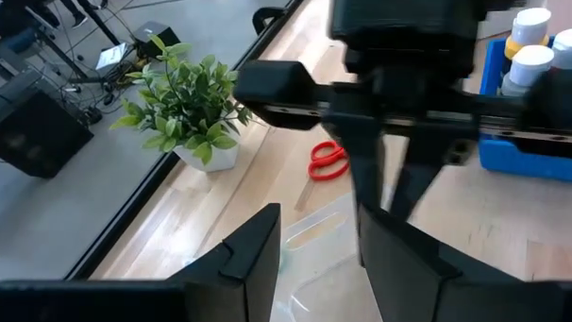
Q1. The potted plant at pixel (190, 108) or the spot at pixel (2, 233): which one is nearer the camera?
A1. It's the potted plant at pixel (190, 108).

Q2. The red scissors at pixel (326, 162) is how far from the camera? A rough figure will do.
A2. 375 millimetres.

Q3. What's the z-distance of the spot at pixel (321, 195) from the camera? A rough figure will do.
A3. Depth: 353 millimetres.

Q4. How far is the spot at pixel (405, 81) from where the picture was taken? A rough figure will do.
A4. Approximately 147 millimetres.

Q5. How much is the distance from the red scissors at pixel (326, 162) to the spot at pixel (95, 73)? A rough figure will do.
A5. roughly 3458 millimetres

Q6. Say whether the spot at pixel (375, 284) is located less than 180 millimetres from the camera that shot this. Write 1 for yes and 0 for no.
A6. 1

